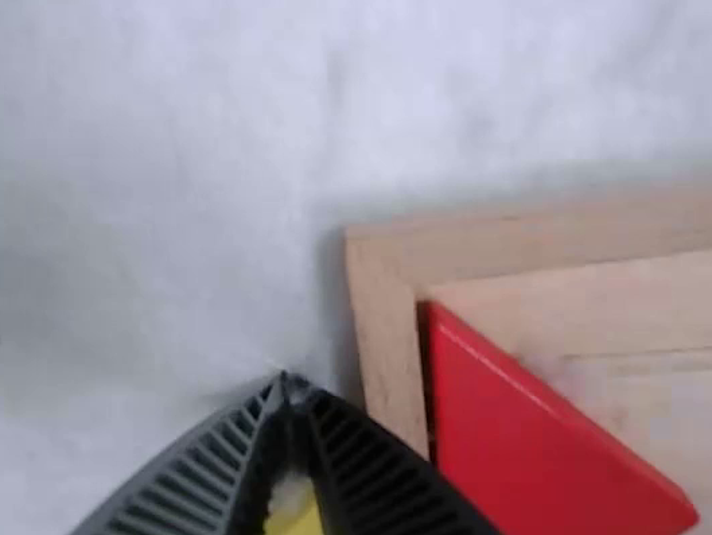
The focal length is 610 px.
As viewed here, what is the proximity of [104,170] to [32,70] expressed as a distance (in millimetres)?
18

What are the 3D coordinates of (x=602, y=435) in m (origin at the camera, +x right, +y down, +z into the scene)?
(0.049, 0.034, 0.124)

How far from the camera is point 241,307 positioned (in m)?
0.113

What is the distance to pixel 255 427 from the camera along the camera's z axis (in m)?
0.106

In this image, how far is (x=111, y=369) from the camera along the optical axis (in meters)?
0.117

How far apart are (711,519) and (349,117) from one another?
12.0 centimetres

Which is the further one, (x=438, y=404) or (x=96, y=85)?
(x=438, y=404)

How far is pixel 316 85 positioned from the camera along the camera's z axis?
3.86 inches

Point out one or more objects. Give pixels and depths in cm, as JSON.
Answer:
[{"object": "red triangle", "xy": [528, 452], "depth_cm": 12.2}]

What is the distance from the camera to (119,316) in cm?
11.3

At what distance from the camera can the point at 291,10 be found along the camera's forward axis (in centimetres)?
9.4

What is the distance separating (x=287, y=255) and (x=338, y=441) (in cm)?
3.5

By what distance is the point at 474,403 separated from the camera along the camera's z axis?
0.117m

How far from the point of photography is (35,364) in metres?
0.116

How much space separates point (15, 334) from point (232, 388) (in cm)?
4.2

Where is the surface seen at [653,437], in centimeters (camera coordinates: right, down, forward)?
(6.2, 3.5, 12.9)

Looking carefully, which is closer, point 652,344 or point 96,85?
point 96,85
